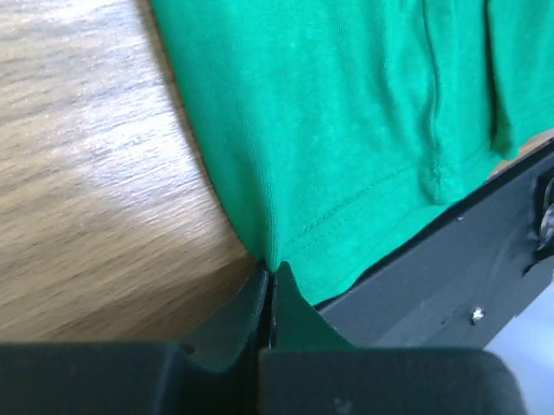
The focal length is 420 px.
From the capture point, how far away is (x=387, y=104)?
167mm

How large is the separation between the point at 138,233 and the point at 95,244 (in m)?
0.01

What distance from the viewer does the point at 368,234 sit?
0.18 m

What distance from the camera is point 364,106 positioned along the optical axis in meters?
0.16

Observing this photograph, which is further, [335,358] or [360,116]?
[360,116]

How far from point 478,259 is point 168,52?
226 mm

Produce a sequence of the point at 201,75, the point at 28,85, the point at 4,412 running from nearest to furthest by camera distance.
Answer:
the point at 4,412 → the point at 28,85 → the point at 201,75

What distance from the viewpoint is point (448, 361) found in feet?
0.10

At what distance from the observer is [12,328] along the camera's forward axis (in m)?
0.10

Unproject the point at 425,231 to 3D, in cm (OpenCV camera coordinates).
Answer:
(7.8, 1.3, 21.8)

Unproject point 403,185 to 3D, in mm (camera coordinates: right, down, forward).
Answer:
(57, -10, 187)

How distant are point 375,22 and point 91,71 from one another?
0.10 meters

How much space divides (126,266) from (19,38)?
6.0cm

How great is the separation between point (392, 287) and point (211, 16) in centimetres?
15.0

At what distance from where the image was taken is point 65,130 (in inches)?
3.96

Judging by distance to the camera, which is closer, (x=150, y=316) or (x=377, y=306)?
(x=150, y=316)

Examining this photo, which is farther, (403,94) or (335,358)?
(403,94)

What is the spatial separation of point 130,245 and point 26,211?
1.08 inches

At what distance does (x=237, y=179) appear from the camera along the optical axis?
0.13 metres

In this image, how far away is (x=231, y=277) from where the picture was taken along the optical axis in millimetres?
143

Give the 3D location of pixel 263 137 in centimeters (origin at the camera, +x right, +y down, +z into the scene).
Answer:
(-0.4, -2.2, 13.1)

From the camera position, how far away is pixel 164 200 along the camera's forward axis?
0.12 meters

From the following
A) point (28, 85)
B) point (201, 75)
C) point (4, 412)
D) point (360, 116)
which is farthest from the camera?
point (360, 116)
